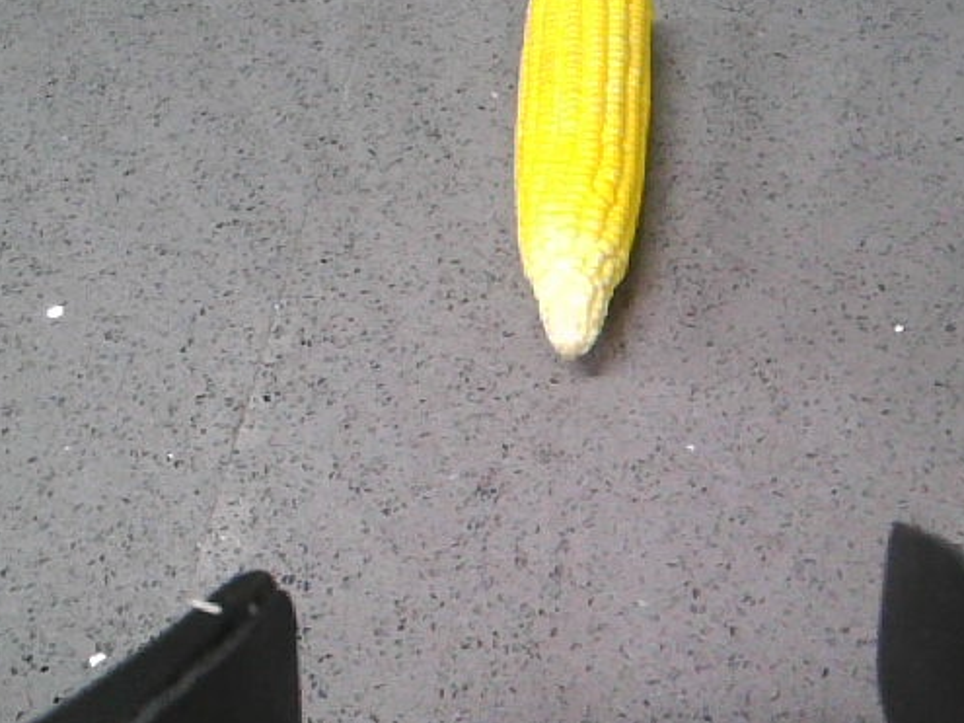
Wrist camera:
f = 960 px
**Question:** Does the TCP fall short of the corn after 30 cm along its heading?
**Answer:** No

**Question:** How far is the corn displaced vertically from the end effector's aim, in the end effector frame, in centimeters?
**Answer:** up by 4.5

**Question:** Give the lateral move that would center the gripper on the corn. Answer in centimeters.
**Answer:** left by 0.2

